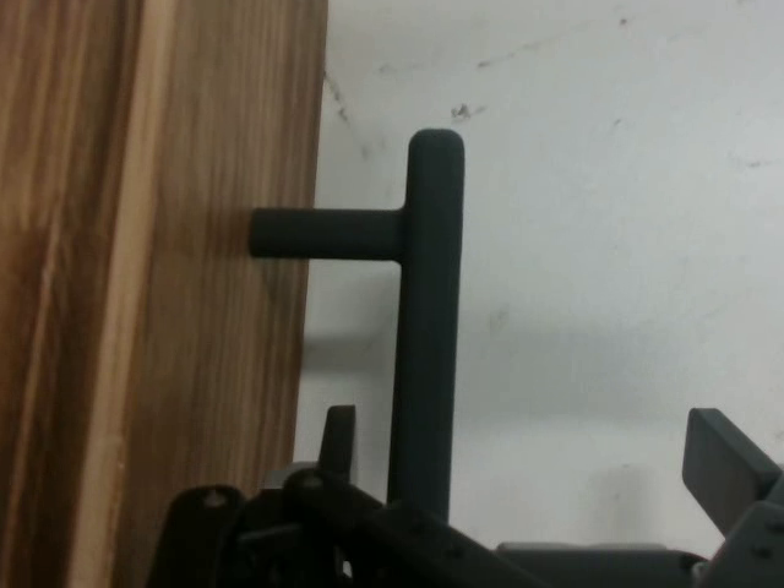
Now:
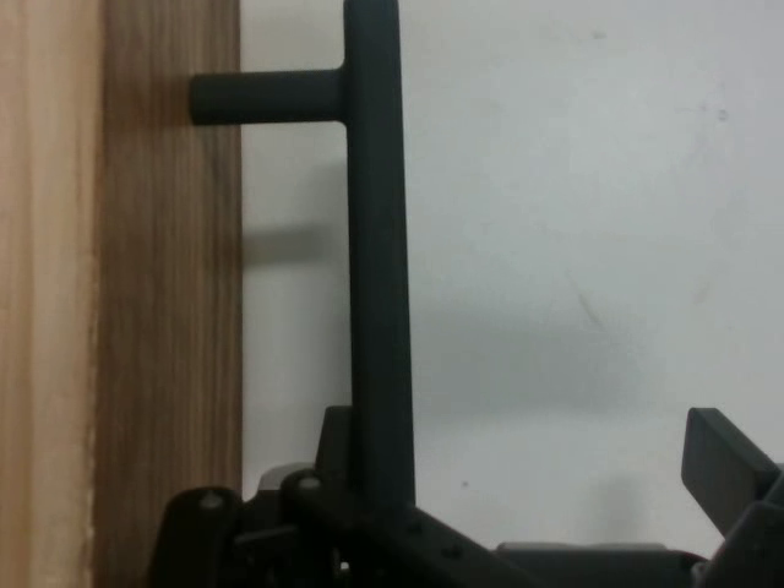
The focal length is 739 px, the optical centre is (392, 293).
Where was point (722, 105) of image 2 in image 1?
out of view
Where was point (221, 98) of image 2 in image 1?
moved
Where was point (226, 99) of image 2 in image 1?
moved
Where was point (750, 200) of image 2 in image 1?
out of view
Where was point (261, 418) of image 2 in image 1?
out of view
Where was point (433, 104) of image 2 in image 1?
out of view
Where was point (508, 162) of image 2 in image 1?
out of view
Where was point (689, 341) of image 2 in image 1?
out of view
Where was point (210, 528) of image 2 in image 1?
on the gripper
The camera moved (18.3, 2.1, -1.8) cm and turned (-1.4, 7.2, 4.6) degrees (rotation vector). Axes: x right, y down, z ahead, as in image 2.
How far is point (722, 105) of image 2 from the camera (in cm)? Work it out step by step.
Match in image 1: out of view, so can't triangulate
Depth by eye ≈ 25.9 cm
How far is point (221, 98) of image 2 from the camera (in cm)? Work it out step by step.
Match in image 1: it moved, so can't triangulate
Depth by eye ≈ 16.9 cm
